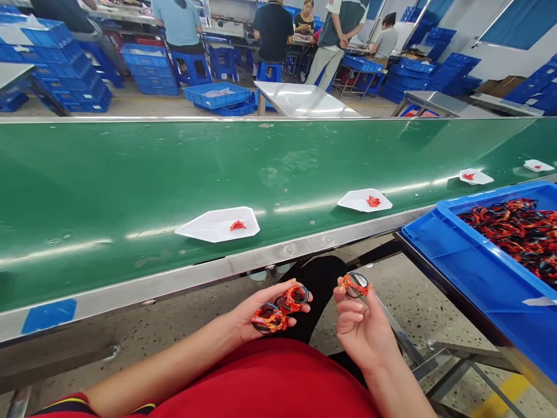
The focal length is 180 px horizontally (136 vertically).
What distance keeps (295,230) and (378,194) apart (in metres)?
0.243

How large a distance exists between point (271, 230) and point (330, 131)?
600mm

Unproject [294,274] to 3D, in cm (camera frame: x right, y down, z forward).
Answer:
(5.6, 29.6, 62.0)

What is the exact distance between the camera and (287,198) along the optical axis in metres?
0.422

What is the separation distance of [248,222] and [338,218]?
196 millimetres

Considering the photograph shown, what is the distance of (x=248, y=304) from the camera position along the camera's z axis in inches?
10.76

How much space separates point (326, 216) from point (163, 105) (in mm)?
2523

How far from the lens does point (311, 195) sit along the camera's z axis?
0.440 meters

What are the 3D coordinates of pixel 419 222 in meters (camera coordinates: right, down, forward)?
(0.292, 0.037, 0.358)

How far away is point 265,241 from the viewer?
1.160 ft

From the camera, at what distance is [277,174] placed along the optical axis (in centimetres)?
47.7

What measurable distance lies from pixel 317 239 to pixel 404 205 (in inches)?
11.25

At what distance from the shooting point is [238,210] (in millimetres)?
357

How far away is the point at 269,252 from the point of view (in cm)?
32.5

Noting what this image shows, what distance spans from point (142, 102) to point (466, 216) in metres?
2.898

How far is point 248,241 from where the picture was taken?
1.151 feet

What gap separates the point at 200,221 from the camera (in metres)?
0.336

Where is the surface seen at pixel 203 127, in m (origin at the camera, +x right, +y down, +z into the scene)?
(-0.235, -0.343, 0.604)
